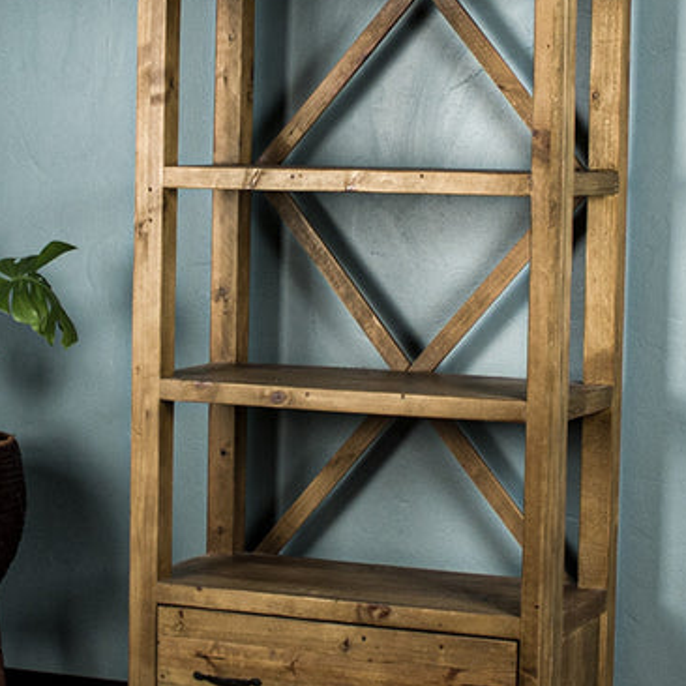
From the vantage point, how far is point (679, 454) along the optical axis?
154 inches

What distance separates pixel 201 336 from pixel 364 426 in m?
0.46

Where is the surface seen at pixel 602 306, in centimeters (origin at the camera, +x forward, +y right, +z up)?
(382, 54, 8)

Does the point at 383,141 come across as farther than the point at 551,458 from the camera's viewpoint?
Yes

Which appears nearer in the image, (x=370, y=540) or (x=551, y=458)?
(x=551, y=458)

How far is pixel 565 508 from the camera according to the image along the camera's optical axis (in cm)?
370

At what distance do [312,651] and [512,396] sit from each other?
646 millimetres

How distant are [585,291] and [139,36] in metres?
1.06

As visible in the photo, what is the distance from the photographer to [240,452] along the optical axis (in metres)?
4.13

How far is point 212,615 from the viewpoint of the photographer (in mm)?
3726

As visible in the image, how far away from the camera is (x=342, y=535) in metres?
4.14

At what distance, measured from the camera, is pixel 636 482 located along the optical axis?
3930 mm

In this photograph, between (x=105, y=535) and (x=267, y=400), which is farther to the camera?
(x=105, y=535)

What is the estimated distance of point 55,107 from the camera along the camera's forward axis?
4.35 m

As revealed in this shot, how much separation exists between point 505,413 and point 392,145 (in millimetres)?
849

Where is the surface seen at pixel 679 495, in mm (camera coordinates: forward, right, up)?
(3905, 713, -324)

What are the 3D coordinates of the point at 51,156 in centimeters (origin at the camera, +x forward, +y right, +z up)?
(436, -69, 44)

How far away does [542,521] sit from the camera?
3.45m

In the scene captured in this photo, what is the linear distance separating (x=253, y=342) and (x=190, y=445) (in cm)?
30

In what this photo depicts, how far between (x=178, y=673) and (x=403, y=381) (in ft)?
2.50

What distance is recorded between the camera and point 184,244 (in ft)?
13.9
